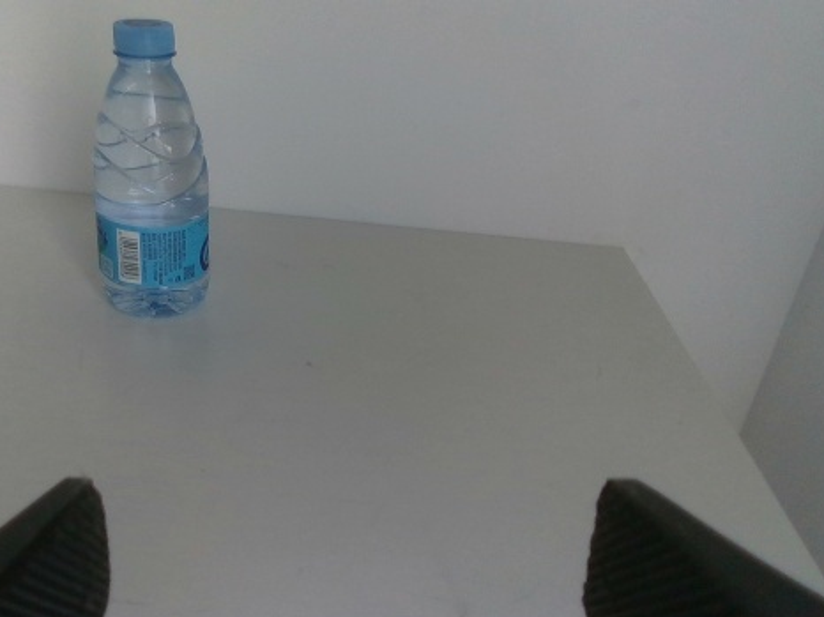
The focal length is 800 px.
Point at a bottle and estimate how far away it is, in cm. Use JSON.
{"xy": [152, 170], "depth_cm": 45.2}
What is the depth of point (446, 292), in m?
0.561
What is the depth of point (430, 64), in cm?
58.7
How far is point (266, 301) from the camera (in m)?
0.530
